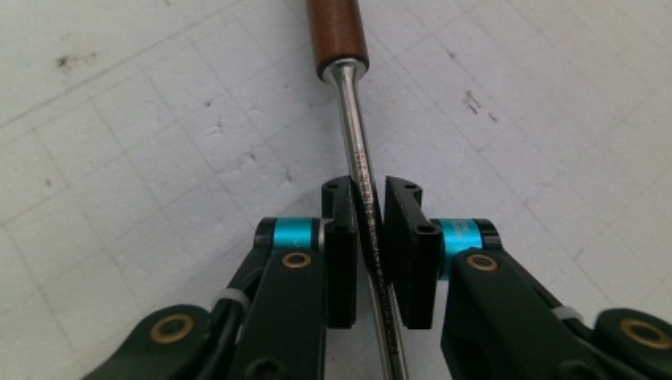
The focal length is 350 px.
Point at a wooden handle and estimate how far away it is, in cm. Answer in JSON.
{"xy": [336, 30], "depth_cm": 9.4}
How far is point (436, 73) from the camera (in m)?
0.131
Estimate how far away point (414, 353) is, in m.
0.097
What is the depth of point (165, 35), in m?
0.126
